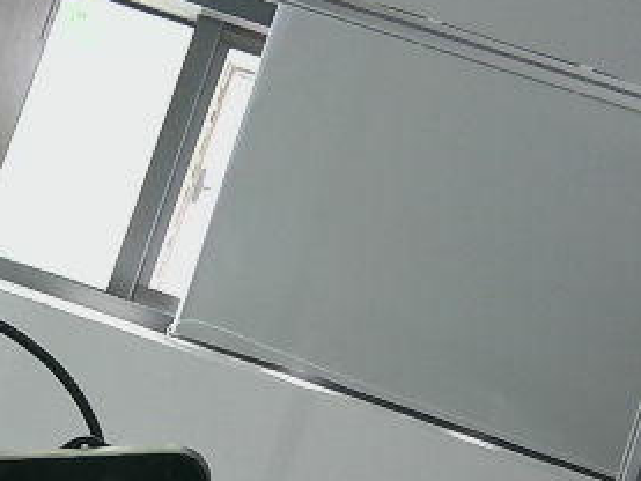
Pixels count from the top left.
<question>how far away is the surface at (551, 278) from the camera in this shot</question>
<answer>I'd estimate 258.3 cm.</answer>
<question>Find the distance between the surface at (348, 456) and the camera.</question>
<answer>247.6 cm, roughly.</answer>
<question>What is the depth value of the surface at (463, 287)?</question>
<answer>It's 257.9 cm away.</answer>
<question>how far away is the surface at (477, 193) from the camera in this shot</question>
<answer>About 260.3 cm from the camera.</answer>
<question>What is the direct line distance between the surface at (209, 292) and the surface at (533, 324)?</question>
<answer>Approximately 75.9 cm.</answer>
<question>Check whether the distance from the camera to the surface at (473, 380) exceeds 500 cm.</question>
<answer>no</answer>
